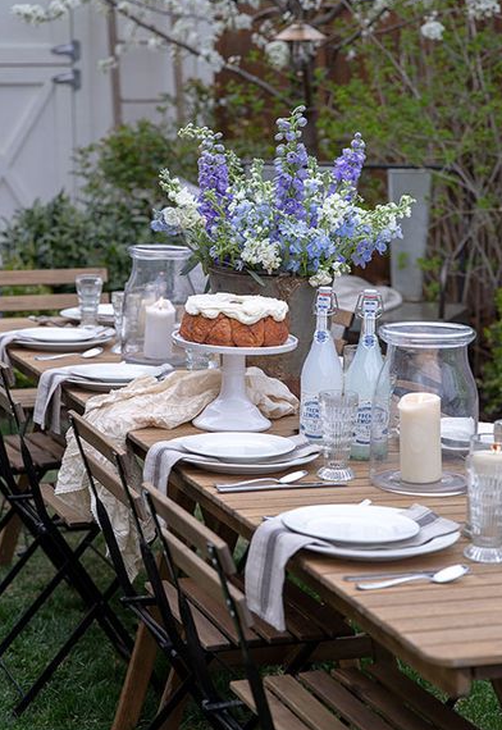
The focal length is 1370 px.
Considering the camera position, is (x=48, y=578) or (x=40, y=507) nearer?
(x=40, y=507)

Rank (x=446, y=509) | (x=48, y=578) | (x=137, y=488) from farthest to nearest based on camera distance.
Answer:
(x=48, y=578)
(x=137, y=488)
(x=446, y=509)

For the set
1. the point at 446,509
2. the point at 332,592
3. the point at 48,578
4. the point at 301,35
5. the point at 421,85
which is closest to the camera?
the point at 332,592

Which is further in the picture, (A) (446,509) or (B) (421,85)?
(B) (421,85)

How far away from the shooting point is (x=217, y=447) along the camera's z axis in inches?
127

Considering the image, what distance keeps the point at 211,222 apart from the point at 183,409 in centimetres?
58

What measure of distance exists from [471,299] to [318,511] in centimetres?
553

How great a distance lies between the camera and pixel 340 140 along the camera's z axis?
27.8ft

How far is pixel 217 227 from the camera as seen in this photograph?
3803mm

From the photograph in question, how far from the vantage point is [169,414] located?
139 inches

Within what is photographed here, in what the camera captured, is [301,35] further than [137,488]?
Yes

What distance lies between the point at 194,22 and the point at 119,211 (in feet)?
4.01

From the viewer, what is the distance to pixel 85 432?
3317 millimetres

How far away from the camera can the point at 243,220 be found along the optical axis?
3742mm

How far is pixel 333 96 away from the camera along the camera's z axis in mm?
8403

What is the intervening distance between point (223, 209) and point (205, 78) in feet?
18.7

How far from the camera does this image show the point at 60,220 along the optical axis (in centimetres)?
781

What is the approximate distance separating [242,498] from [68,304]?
283cm

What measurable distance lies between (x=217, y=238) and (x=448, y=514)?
1.29m

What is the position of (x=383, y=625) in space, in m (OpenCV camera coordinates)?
(0.21, 0.42, 2.25)

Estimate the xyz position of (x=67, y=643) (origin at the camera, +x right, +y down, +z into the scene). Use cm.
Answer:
(-50, 76, 381)

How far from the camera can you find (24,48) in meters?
8.85

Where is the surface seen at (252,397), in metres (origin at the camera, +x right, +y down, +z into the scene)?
(0.01, 0.09, 3.63)
